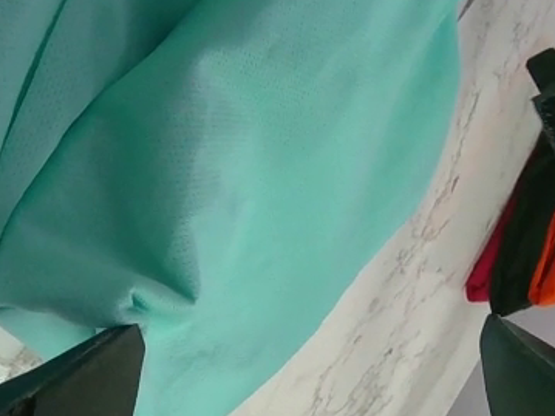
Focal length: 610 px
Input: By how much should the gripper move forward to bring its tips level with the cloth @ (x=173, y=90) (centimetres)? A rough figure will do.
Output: About 5 centimetres.
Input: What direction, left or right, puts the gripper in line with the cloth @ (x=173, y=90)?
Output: Left.
